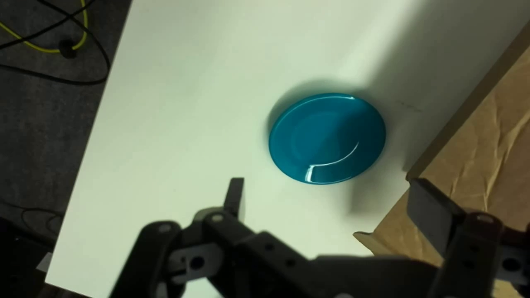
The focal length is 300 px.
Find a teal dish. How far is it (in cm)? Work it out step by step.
Location: (328, 131)
Edge pixels: (269, 148), (385, 129)
Span in pixels = sqrt((385 - 269)^2 + (148 - 129)^2) = 118 px
Real span ≈ 10.0 cm
Depth = focal length * real span / span in pixels = 300 * 10.0 / 118 = 25.4 cm
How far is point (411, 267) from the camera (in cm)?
9.1
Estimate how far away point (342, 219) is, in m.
0.343
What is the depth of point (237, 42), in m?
0.231
